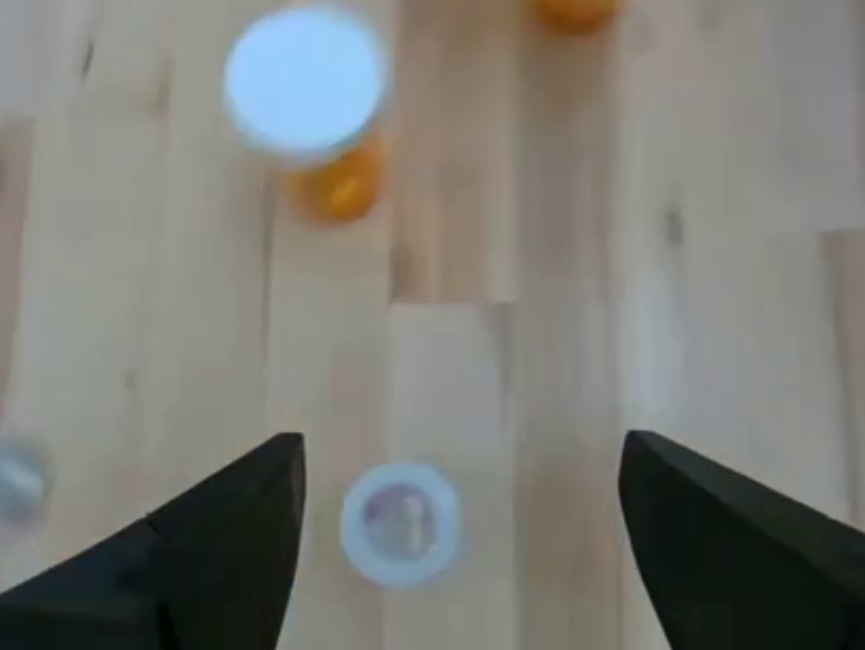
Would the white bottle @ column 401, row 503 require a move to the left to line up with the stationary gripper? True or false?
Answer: false
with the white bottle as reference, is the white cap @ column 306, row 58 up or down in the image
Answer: up
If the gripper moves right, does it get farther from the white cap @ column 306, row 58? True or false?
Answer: true
